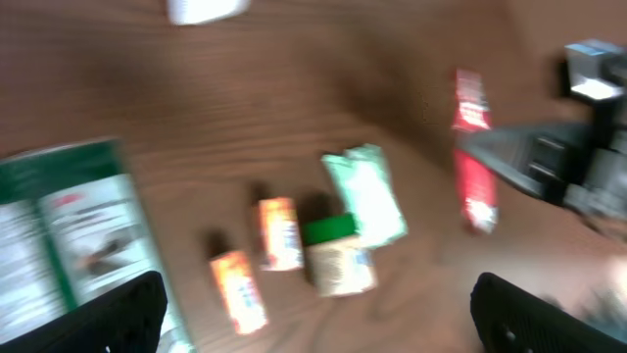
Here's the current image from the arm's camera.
Quick check: width of the green-lidded jar at column 343, row 270, in centimeters? A rough figure will do.

That'd be about 6 cm.

Which is closer to the camera if you compare the green-lidded jar at column 343, row 270 and the green package at column 358, row 168?

That would be the green-lidded jar.

How far from the green-lidded jar at column 343, row 270 is the green package at column 358, row 168, in centimeters? A rough figure will do.

Somewhere around 14 cm.

